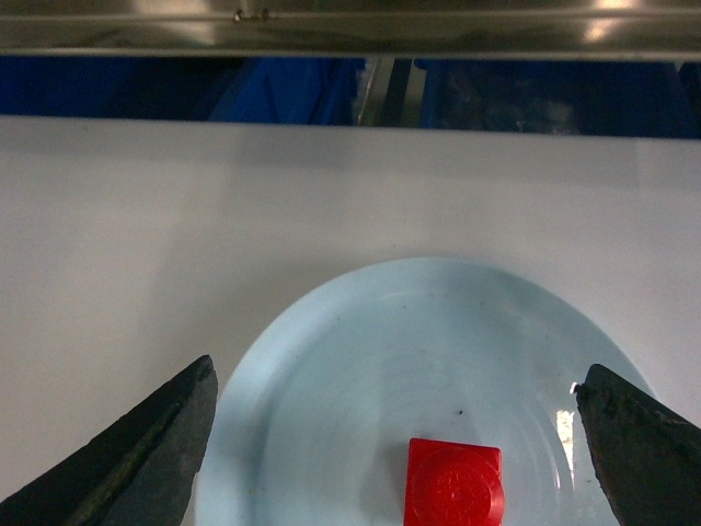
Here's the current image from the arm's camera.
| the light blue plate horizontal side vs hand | Right |
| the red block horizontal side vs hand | Right |
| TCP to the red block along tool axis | 0.7 inches |
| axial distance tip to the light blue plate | 3.0 inches |
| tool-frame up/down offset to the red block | 2.7 inches down |
